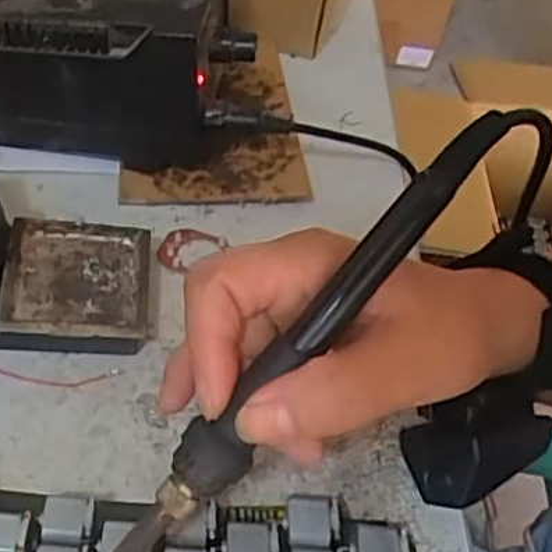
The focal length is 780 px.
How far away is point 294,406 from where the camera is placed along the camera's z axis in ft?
0.755

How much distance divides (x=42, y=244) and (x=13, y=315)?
0.044m

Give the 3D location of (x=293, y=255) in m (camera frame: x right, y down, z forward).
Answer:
(0.005, -0.006, 0.250)

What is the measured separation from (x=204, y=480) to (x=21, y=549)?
0.085 metres

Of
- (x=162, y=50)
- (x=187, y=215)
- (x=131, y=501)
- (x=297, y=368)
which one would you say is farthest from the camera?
(x=187, y=215)

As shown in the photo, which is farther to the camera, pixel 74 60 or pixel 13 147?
pixel 13 147

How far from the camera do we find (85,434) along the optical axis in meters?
0.325

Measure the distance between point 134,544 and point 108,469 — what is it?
0.245 ft

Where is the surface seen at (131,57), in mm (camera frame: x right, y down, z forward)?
(-73, -110, 385)

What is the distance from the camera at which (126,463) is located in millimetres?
320

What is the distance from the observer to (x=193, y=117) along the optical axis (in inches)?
16.81

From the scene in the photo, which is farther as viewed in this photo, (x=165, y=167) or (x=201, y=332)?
(x=165, y=167)

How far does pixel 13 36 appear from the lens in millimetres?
381

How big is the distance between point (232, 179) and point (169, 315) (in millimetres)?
103

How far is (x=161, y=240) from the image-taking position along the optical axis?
415 mm

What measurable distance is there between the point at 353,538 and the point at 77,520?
0.343ft

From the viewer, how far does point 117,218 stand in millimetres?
418

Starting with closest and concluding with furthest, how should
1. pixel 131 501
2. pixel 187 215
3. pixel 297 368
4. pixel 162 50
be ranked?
1. pixel 297 368
2. pixel 131 501
3. pixel 162 50
4. pixel 187 215

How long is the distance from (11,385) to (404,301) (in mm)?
181

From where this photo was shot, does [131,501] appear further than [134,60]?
No

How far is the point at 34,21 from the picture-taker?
1.250 ft

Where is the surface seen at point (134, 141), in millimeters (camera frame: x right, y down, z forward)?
(-80, -76, 429)

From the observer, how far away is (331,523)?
0.993 feet
